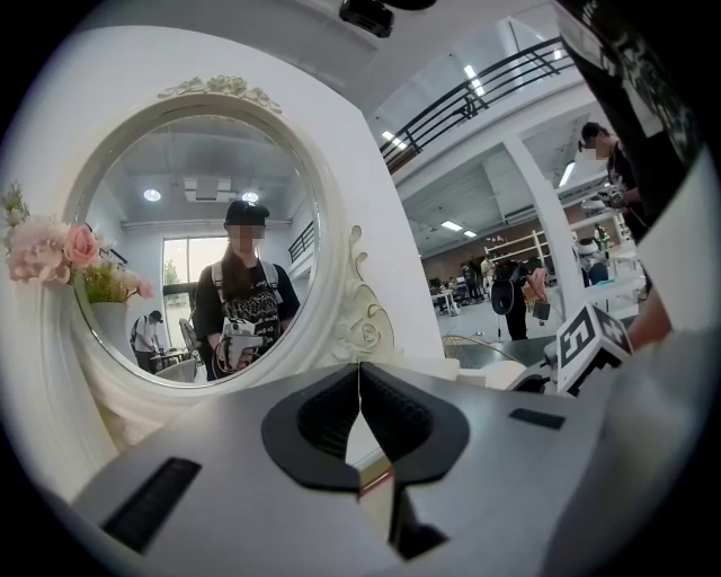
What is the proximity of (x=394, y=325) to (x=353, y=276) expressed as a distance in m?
0.163

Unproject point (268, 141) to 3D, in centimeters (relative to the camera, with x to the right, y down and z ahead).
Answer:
(-21.0, -33.0, 29.3)

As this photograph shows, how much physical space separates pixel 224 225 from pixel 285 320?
0.608 ft

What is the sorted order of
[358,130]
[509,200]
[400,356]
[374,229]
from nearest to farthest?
[400,356] < [374,229] < [358,130] < [509,200]

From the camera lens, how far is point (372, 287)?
0.378 metres

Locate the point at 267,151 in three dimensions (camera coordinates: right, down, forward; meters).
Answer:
(-0.204, -0.294, 0.291)

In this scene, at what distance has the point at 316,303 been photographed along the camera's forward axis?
26.1 cm

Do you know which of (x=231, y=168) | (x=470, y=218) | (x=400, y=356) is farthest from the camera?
(x=470, y=218)

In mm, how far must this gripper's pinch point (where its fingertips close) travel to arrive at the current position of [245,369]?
191

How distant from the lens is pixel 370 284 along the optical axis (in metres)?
0.376

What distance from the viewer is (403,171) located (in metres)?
2.433

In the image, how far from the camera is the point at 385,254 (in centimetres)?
45.0

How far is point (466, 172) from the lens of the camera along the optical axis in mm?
2128

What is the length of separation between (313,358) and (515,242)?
596.2 cm

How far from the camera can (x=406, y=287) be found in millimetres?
485

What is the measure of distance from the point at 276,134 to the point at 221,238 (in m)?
0.290

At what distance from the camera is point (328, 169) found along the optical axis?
1.093 feet

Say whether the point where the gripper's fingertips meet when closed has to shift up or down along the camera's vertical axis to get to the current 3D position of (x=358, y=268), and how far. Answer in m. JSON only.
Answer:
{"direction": "up", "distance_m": 0.085}

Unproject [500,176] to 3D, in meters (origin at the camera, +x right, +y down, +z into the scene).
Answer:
(2.529, -1.945, 2.210)

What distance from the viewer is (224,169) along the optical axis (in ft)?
0.756

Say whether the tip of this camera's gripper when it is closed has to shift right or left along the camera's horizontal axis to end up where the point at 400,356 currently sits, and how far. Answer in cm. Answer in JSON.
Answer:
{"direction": "right", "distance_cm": 8.6}

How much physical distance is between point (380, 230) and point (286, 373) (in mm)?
410

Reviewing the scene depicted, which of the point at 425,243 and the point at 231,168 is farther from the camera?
the point at 425,243

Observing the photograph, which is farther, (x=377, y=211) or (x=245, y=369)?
(x=377, y=211)

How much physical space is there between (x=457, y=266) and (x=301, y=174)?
5205 millimetres

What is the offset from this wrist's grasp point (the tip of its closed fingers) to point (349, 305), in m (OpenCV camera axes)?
(-0.026, -0.014, 0.201)

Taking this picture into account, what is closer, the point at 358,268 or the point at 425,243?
the point at 358,268
